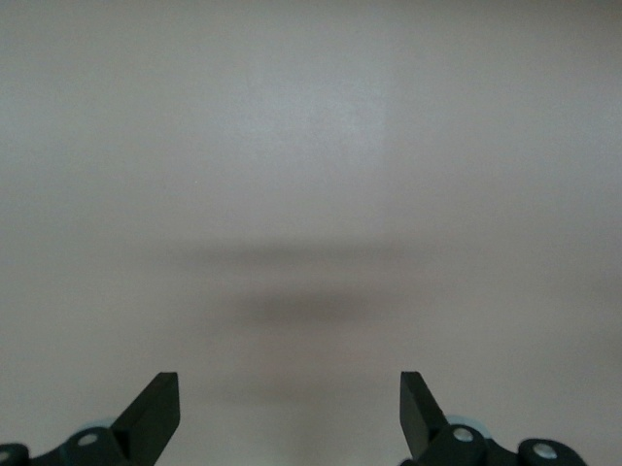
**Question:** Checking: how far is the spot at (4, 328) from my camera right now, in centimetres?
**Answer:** 58 centimetres

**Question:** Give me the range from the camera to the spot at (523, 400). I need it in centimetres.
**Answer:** 61 centimetres

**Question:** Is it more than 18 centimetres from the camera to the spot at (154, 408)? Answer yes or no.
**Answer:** No

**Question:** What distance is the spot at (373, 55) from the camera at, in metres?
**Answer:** 0.53 metres

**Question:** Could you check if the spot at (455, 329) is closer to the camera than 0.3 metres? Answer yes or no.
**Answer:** No

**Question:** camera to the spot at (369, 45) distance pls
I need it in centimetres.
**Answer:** 53 centimetres

